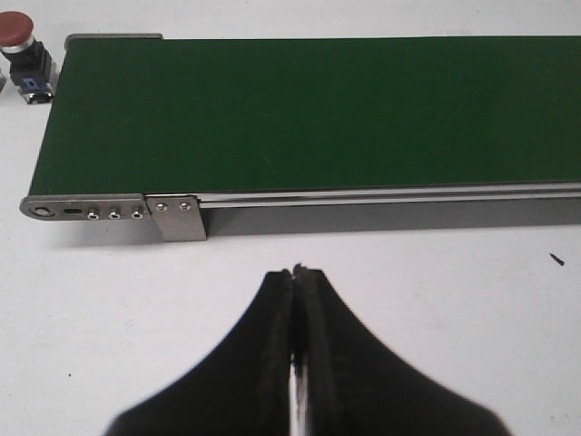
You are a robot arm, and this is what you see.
the surface at (351,267) z-depth - 36.2 cm
the surface at (423,104) z-depth - 35.7 cm
the surface at (241,55) z-depth - 37.4 cm
the surface at (309,268) z-depth - 35.6 cm
the surface at (552,364) z-depth - 33.1 cm
the surface at (434,95) z-depth - 36.2 cm
the surface at (351,267) ↔ the surface at (552,364) distance - 16.0 cm
estimated 3D distance, the surface at (434,95) to the surface at (241,55) - 16.2 cm
